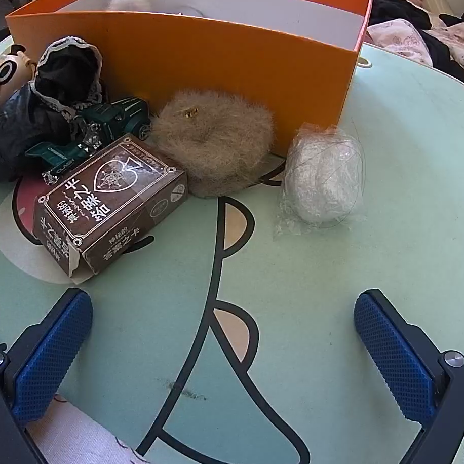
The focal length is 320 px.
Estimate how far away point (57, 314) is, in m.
0.088
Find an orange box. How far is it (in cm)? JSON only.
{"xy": [275, 39], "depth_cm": 10.3}
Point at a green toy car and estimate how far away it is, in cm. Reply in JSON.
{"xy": [101, 123], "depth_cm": 14.1}
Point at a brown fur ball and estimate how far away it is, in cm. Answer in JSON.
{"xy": [222, 137], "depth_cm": 12.8}
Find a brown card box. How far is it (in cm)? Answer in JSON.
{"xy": [106, 203], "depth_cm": 11.7}
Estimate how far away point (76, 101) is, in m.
0.143
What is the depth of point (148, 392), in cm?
9.3
